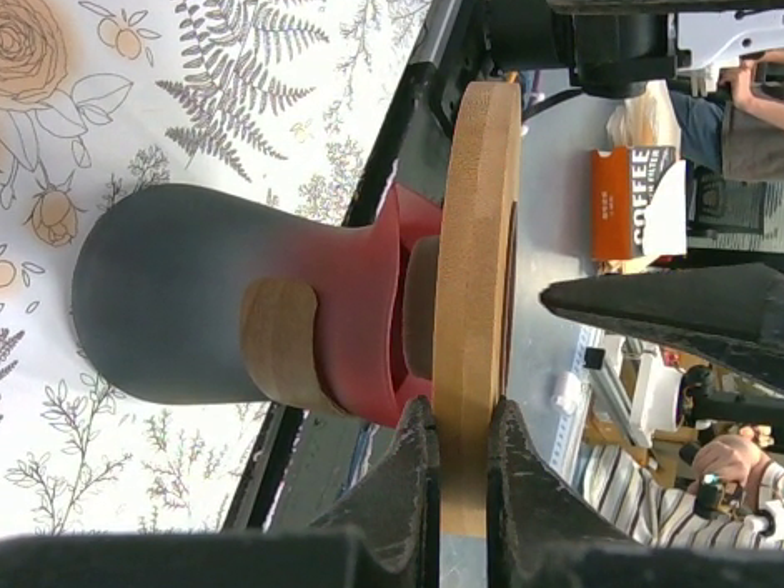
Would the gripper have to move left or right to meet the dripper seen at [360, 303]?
left
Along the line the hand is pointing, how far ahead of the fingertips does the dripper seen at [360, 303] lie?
approx. 1.8 inches
